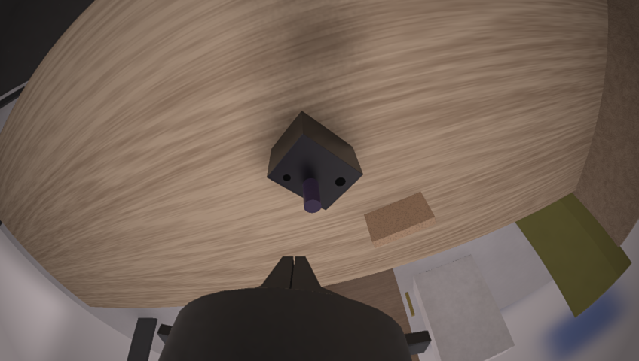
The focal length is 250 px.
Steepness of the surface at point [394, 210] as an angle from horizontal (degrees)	90
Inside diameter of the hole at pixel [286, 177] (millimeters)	8
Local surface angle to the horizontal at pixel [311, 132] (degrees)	90
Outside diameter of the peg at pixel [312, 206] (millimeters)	16
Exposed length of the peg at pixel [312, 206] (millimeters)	33
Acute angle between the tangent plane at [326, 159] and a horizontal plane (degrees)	0
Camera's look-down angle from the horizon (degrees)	53
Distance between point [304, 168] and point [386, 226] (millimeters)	158
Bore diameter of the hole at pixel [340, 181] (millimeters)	11
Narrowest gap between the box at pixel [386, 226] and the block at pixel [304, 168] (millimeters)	92
